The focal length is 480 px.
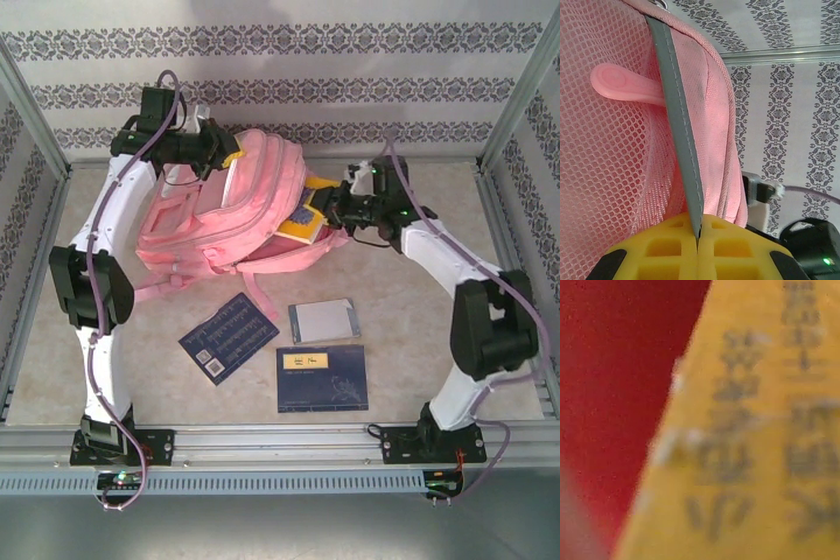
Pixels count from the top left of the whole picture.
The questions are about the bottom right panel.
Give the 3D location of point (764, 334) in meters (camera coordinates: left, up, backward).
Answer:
(-0.010, 0.013, -0.074)

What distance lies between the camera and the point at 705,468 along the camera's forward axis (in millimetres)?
60

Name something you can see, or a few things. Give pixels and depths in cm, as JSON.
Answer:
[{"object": "yellow book", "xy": [781, 509], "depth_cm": 5.3}]

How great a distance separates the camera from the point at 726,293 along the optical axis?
8.4 centimetres

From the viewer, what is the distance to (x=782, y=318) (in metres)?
0.076

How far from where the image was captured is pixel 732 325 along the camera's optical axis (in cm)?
7.7

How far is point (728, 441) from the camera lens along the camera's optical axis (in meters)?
0.062

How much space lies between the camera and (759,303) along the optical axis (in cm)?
7.9

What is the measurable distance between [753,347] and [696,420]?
0.051ft

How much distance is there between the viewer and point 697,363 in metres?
0.073

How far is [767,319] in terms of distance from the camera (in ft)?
0.250

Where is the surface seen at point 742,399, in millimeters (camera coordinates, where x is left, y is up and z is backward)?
(-6, 3, -66)
